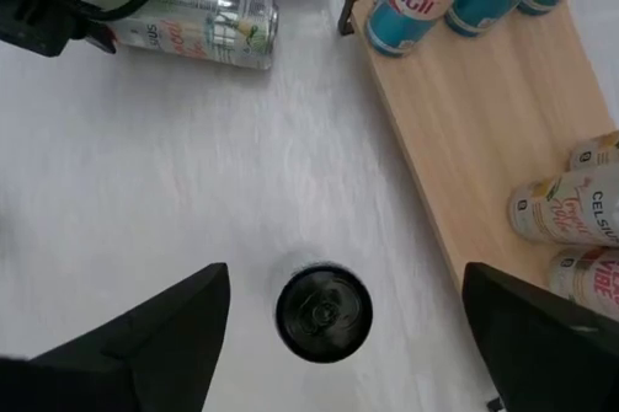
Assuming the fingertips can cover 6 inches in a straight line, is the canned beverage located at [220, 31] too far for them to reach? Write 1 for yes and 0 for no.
1
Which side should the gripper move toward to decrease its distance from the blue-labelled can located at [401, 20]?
right
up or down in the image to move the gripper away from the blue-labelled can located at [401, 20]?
down
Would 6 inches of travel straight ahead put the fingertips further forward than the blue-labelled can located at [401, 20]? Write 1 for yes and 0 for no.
0
